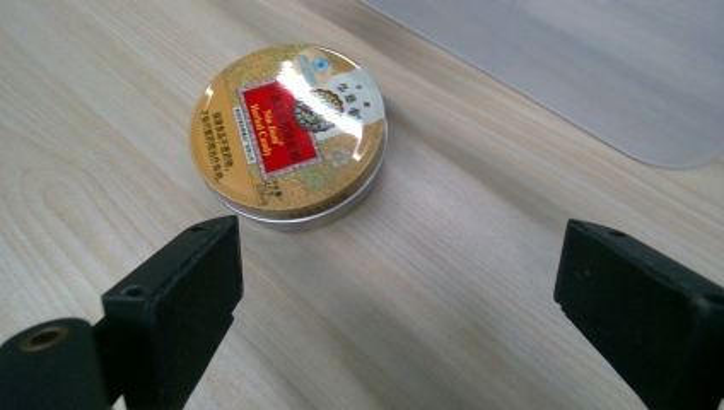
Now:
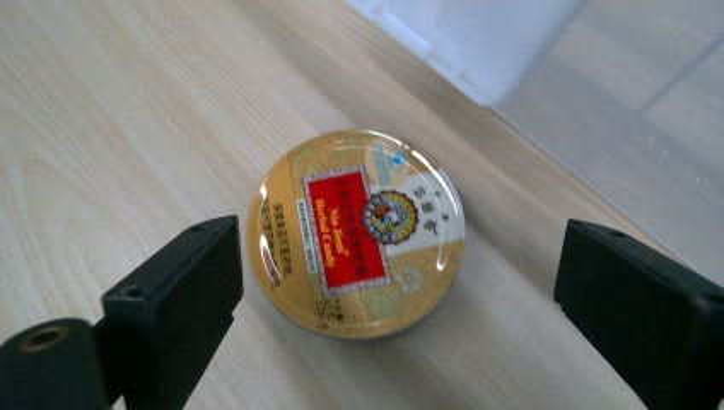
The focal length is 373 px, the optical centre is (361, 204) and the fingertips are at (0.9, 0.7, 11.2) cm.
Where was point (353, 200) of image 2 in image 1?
[284, 101]
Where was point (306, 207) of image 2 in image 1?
[242, 112]
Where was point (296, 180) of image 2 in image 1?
[231, 92]
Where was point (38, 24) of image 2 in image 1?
out of view
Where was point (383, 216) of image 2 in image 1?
[311, 110]
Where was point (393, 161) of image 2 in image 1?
[317, 66]
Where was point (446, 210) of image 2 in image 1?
[367, 99]
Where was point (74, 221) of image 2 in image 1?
[29, 169]
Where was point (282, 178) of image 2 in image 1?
[219, 92]
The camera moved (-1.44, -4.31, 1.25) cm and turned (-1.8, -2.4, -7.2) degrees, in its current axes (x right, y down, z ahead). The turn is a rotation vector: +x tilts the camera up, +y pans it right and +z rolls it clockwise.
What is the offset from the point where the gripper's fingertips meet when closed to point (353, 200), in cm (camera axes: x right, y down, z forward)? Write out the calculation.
In image 1: (284, 101)
Lens distortion: small
Without the rotation = (284, 101) rotated by (1.8, 2.4, 7.2) degrees = (314, 81)
Parallax in y = 81 - 200 = -119 px
Pixels from centre = 81 - 204 = -123 px
Depth = (focal length * move down - pixels from centre * move ahead) / parallax = (373 * (-4.31) - (-123) * 1.25) / (-119) = (-1607.63 - (-153.75)) / (-119) = -1453.88 / (-119) = 12.2 cm
Right of the camera = (x - centre x) * depth / focal length = (353 - 361) * 12.2 / 373 = -0.3 cm
Down from the camera = (y - centre y) * depth / focal length = (200 - 204) * 12.2 / 373 = -0.1 cm
From the fingertips = (right, down, depth) - fingertips = (-0.3, -0.1, 12.2) - (0.9, 0.7, 11.2) = (-1.2, -0.8, 1.0) cm
Would the fingertips close on that exact spot? maybe
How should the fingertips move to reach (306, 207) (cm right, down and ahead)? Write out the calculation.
In image 1: (242, 112)
Lens distortion: small
Without the rotation = (242, 112) rotated by (1.8, 2.4, 7.2) degrees = (271, 87)
Parallax in y = 87 - 207 = -120 px
Pixels from centre = 87 - 204 = -117 px
Depth = (focal length * move down - pixels from centre * move ahead) / parallax = (373 * (-4.31) - (-117) * 1.25) / (-120) = (-1607.63 - (-146.25)) / (-120) = -1461.38 / (-120) = 12.2 cm
Right of the camera = (x - centre x) * depth / focal length = (306 - 361) * 12.2 / 373 = -1.8 cm
Down from the camera = (y - centre y) * depth / focal length = (207 - 204) * 12.2 / 373 = 0.1 cm
From the fingertips = (right, down, depth) - fingertips = (-1.8, 0.1, 12.2) - (0.9, 0.7, 11.2) = (-2.7, -0.6, 1.0) cm
Would the fingertips close on that exact spot? maybe
